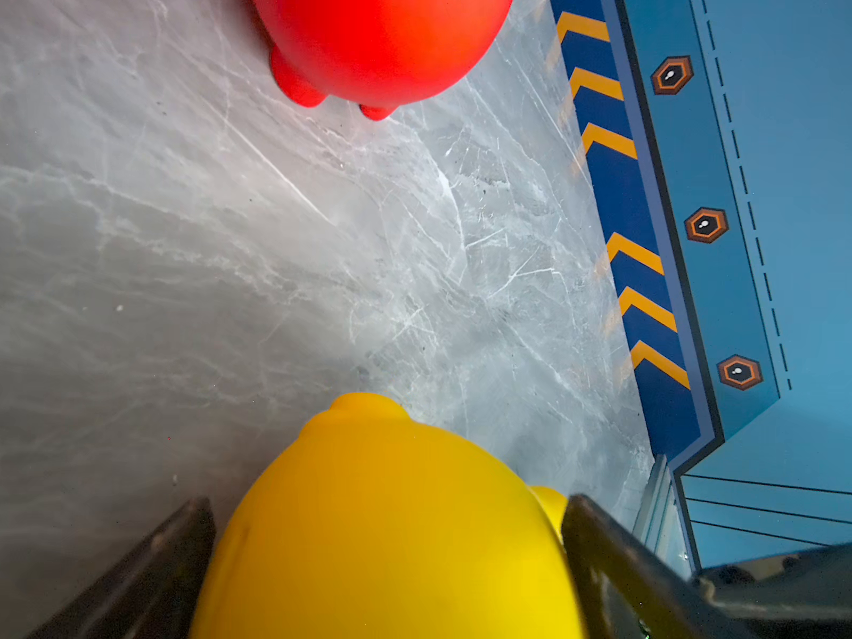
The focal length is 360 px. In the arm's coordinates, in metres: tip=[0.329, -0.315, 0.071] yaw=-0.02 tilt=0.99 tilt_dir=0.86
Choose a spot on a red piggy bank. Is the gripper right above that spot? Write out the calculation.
Red piggy bank: pixel (382, 54)
Going straight down, the gripper lands at: (390, 516)
Gap right in the picture ≈ -0.002 m
Gap up in the picture ≈ 0.142 m
Picture right, in the arm's axes = (cos(yaw), sin(yaw)) = (cos(-0.02), sin(-0.02)) = (1.000, -0.020)
Picture up, in the arm's axes = (-sin(yaw), cos(yaw)) = (0.020, 1.000)
Move = gap right × picture right + gap up × picture up = -0.002 × (1.000, -0.020) + 0.142 × (0.020, 1.000) = (0.001, 0.142) m
New position = tip + move = (0.329, -0.315) + (0.001, 0.142) = (0.330, -0.173) m
Length of the move = √(0.001² + 0.142²) = 0.142 m
Lined up (within 0.02 m)? 0.142 ≥ 0.02, so no
